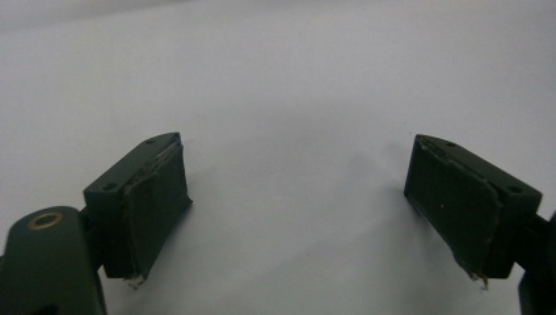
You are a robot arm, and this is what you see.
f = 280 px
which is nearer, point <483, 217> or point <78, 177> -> Point <483, 217>
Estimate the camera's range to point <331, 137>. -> Approximately 4.6 inches
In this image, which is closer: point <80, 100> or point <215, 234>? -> Point <215, 234>
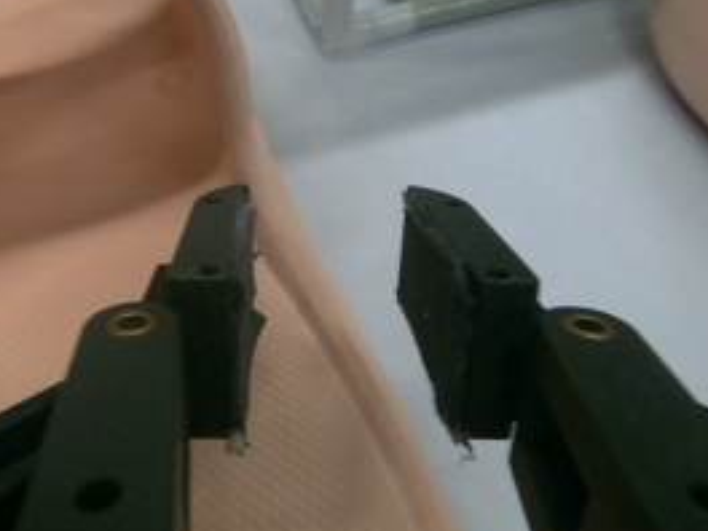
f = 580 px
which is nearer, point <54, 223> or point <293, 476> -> Point <293, 476>
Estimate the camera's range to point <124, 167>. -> Approximately 6.3 inches
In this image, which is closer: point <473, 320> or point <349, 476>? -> Point <473, 320>
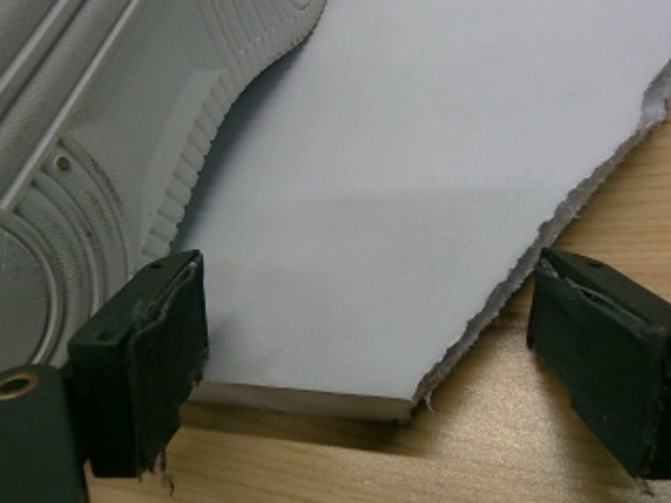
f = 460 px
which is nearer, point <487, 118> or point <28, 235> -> Point <28, 235>
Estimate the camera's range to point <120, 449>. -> Approximately 2.7 inches
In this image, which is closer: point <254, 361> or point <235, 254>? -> Point <254, 361>
